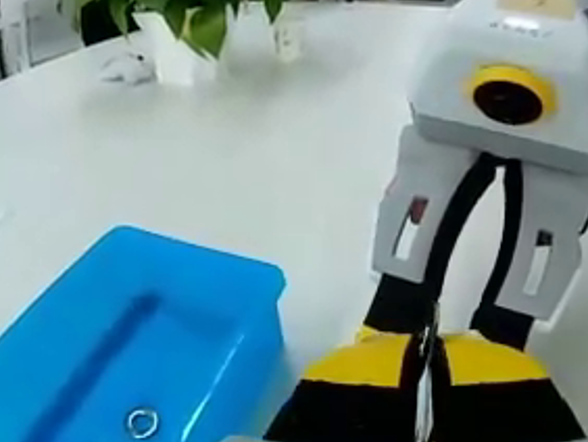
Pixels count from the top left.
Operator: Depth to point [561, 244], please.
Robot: Roughly 14.4 cm from the viewpoint.
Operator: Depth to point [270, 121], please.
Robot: Roughly 54.3 cm from the viewpoint.
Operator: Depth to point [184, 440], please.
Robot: Roughly 15.5 cm from the viewpoint.
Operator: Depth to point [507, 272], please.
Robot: Roughly 14.8 cm from the viewpoint.
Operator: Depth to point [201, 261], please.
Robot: Roughly 25.2 cm from the viewpoint.
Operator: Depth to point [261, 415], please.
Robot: Roughly 21.4 cm from the viewpoint.
